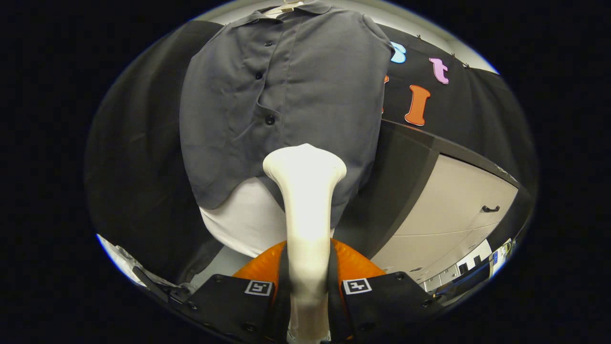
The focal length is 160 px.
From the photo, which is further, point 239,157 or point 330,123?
point 239,157

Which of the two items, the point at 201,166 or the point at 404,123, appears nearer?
the point at 201,166

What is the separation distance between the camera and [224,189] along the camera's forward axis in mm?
310

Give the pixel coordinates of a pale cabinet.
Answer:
(454, 200)

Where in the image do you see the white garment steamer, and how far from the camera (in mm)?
[305,210], 129 mm

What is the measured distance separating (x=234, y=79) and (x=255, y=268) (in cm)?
35.4

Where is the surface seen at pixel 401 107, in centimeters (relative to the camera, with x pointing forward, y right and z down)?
(81.0, 60.7, -54.0)

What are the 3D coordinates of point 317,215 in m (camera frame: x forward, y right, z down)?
(0.128, 0.006, 0.036)

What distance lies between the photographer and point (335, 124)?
0.263 m

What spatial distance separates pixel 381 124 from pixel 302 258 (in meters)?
0.287

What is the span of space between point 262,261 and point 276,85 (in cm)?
30.3

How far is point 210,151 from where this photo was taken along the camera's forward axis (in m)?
0.283

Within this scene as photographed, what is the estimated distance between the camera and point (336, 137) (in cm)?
27.1

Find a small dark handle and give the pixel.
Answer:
[489,210]

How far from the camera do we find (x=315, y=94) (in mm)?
244

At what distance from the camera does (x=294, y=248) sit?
0.111m

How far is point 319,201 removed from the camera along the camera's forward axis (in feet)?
0.442

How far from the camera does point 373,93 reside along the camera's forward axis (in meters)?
0.215

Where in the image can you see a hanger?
[286, 7]

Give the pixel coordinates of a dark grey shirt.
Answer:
(305, 95)

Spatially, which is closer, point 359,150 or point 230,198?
point 359,150

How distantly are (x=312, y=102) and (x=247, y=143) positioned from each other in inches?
6.03
